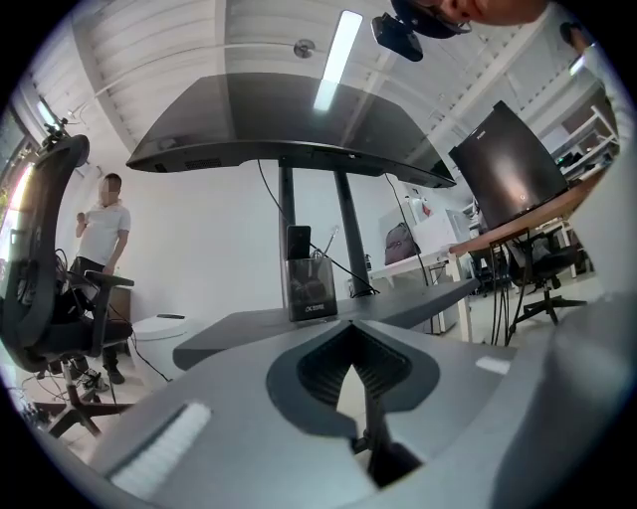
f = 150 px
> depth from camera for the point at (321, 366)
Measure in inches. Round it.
3 in or so.
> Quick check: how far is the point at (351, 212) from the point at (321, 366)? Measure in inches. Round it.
Around 17 in.
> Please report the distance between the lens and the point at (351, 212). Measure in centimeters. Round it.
44 cm or so.
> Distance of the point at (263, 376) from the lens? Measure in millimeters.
Estimated at 51 mm.
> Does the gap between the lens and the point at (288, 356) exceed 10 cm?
no
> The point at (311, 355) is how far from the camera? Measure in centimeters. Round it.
I'd say 7 cm.
